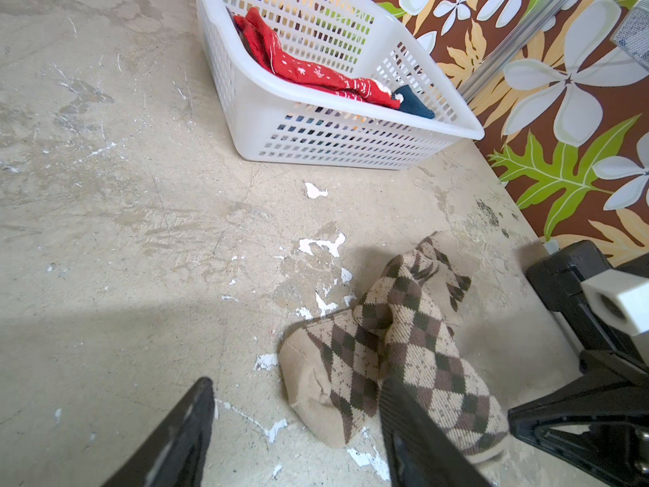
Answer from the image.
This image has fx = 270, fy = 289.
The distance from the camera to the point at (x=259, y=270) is 9 inches.
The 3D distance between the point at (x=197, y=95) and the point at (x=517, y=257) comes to 22 inches.
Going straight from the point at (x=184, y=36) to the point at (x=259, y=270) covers 12 inches.
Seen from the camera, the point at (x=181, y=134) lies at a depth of 10 inches.
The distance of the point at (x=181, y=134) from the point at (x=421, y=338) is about 10 inches.
